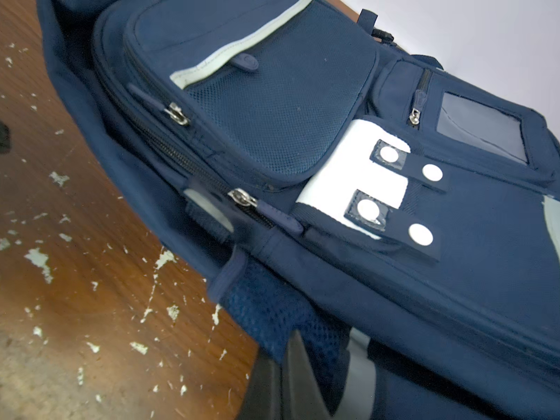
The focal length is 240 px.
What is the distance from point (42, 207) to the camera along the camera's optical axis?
0.180 m

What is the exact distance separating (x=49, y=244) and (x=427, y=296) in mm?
258

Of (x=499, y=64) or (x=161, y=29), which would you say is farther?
(x=499, y=64)

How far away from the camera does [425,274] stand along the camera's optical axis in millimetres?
127

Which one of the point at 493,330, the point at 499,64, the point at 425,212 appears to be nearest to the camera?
the point at 493,330

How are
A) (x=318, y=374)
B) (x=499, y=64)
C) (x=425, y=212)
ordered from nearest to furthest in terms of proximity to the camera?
(x=318, y=374), (x=425, y=212), (x=499, y=64)

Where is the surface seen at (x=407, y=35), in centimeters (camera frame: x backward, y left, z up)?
(-43.9, -22.7, 29.3)

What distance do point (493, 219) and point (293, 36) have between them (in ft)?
0.611

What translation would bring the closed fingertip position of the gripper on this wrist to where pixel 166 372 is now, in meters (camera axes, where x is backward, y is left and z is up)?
(-0.071, 0.077, -0.060)

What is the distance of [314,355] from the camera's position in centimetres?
9.1

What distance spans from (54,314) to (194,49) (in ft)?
0.633

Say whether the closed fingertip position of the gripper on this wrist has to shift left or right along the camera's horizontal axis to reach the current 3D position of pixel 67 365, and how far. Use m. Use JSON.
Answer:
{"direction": "left", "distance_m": 0.137}

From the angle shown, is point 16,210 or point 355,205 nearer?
point 355,205

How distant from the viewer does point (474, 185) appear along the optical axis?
173 millimetres

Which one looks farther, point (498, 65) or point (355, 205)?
point (498, 65)

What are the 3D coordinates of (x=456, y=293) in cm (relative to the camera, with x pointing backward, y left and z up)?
(-12.5, -8.8, -3.9)

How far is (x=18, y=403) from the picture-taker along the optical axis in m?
0.134

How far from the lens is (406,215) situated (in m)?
0.141

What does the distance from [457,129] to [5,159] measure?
0.399 m

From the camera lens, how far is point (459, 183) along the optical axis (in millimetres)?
172

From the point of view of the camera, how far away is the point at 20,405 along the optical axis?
134 mm

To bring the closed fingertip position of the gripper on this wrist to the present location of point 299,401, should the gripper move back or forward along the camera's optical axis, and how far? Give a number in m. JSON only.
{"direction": "back", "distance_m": 0.033}

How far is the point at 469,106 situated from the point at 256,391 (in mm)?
296

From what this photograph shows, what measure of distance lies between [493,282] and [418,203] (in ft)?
0.169

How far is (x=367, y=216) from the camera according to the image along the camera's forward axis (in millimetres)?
134

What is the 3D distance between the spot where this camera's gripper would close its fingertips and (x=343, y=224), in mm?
68

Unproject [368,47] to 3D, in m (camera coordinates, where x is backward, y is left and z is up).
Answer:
(-0.225, -0.082, 0.141)
